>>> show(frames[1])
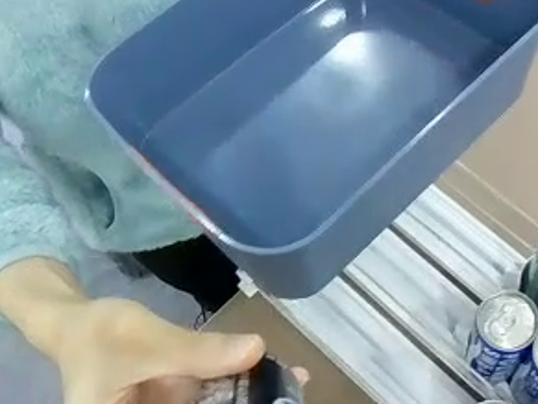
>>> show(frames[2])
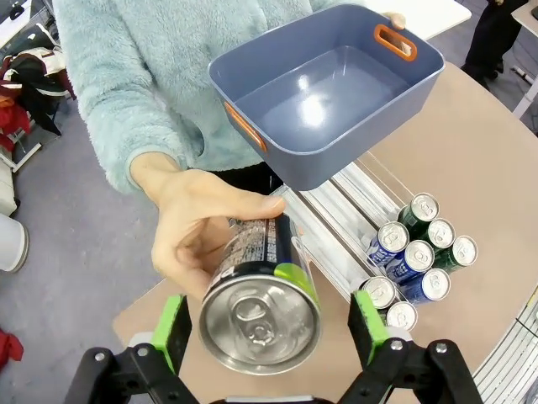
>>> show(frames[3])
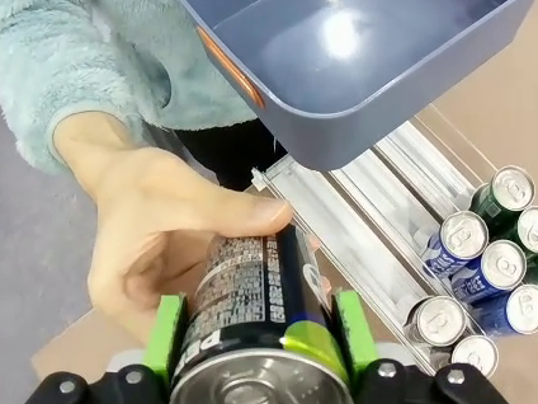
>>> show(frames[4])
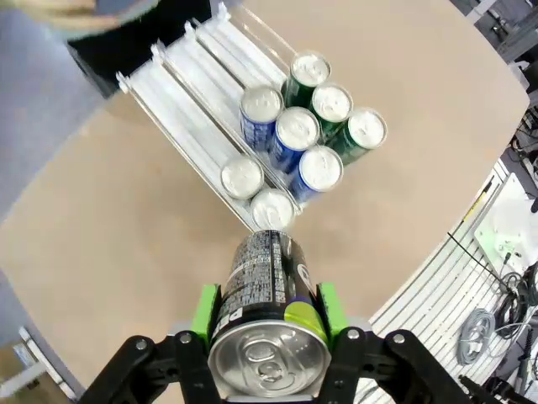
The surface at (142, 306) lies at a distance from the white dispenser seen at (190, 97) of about 35.7 centimeters.
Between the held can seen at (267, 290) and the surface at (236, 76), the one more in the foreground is the held can seen at (267, 290).
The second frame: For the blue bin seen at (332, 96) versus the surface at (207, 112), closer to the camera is the blue bin seen at (332, 96).
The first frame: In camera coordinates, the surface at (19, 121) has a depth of 54.4 centimeters.
